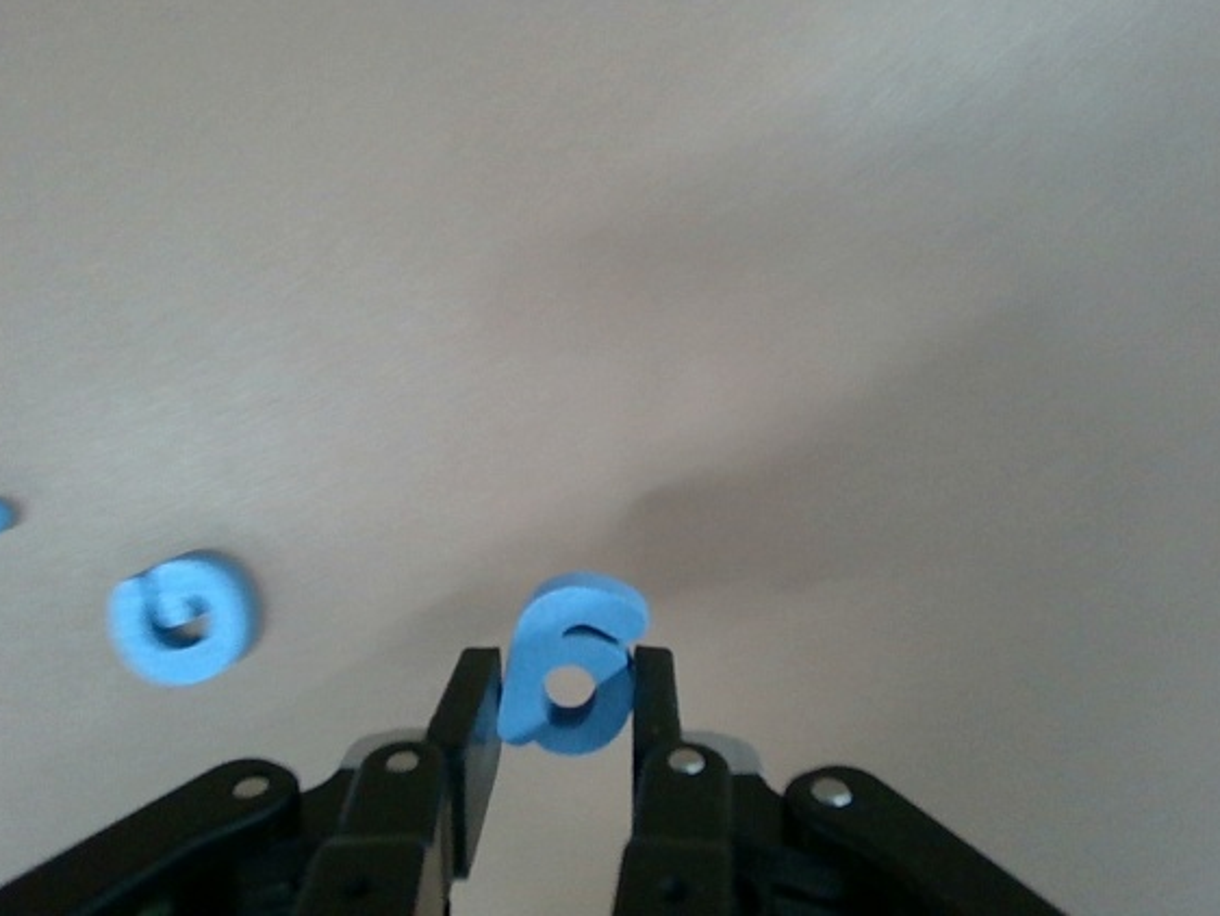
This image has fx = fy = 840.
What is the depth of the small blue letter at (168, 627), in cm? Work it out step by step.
True size ≈ 3.5 cm
Opposite edges: (120, 650), (252, 590)
Size in pixels = √((252 - 120)² + (650 - 590)²) = 145 px
Depth = focal length · true size / size in pixels = 840 · 3.5 / 145 = 20.3 cm
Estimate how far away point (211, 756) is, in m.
0.22
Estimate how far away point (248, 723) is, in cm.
21.7
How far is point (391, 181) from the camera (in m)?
0.20
